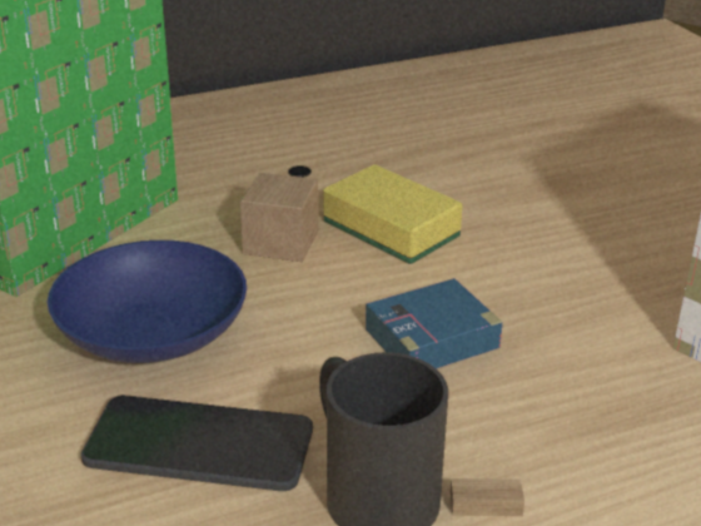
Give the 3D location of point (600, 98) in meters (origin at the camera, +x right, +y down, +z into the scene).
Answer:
(0.279, -0.184, 1.237)

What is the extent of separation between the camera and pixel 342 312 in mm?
879

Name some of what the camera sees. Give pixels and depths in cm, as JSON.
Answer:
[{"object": "bowl", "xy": [148, 299], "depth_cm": 88.4}, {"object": "phone", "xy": [199, 442], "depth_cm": 73.5}]

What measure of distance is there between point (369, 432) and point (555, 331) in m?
0.280

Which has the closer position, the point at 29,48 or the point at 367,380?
the point at 367,380

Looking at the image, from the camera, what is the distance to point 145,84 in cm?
94.2

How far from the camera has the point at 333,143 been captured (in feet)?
3.721

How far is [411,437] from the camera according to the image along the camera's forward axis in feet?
2.066

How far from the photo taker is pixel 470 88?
125.7cm

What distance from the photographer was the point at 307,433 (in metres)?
0.744

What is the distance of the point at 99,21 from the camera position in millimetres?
874

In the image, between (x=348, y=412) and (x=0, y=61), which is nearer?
(x=348, y=412)

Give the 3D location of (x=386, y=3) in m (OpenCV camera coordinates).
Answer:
(0.042, -0.304, 1.298)

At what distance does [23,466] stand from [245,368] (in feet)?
0.569

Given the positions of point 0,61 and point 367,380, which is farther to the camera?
point 0,61

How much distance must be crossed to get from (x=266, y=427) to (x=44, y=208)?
0.279 metres

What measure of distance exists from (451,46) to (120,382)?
725 mm

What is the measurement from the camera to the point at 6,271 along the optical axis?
0.881 meters
